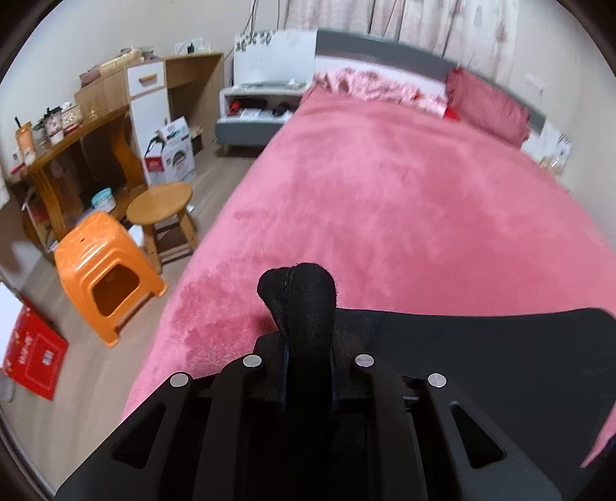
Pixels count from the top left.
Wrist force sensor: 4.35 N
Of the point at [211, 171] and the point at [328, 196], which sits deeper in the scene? the point at [211, 171]
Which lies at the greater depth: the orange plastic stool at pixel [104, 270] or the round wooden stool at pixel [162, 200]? the round wooden stool
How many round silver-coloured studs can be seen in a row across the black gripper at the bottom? Four studs
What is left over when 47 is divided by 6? Dividing 47 by 6 leaves a remainder of 5.
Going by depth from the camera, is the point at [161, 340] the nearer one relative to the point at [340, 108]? yes
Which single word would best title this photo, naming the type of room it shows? Bedroom
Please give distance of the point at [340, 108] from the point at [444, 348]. around 27.8 inches
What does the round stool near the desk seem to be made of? Wood
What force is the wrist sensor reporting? 4.35 N
